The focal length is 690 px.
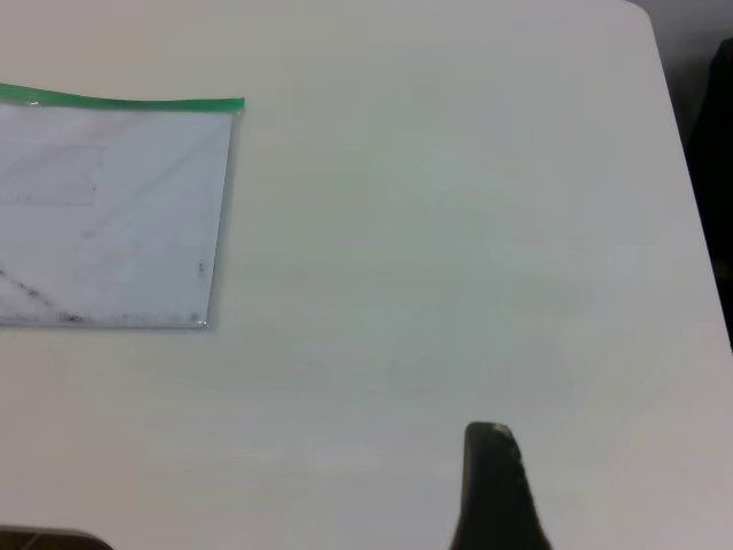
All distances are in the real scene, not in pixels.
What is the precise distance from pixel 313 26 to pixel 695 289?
0.44m

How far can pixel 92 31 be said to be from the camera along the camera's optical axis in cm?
69.0

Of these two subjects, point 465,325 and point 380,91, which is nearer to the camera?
point 465,325

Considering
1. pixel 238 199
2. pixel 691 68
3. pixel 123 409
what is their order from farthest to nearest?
pixel 691 68 → pixel 238 199 → pixel 123 409

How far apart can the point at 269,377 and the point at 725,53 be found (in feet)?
2.23

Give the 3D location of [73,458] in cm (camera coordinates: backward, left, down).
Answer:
(-46.5, 18.9, 11.8)

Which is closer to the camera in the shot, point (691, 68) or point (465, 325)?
point (465, 325)

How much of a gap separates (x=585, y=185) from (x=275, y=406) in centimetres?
33.2

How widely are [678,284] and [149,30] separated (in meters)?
0.54

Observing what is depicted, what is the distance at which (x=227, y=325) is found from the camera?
522 mm

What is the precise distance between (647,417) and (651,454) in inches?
1.05

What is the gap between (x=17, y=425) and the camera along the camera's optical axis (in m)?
0.48

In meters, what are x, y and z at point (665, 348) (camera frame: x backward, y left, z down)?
(-0.528, -0.230, 0.051)

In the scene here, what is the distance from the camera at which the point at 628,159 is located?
2.064 feet

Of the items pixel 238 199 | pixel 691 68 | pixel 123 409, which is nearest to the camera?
pixel 123 409

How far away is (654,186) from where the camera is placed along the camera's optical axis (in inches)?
24.17

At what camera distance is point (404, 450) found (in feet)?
1.56

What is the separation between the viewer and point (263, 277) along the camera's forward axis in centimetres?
54.6

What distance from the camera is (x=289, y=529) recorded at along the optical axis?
1.466ft

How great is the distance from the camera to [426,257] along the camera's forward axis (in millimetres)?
564

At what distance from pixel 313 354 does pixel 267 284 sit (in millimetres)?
71

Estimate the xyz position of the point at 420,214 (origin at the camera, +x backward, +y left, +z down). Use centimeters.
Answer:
(-58.6, -5.1, -5.6)

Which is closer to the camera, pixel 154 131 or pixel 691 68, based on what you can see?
pixel 154 131
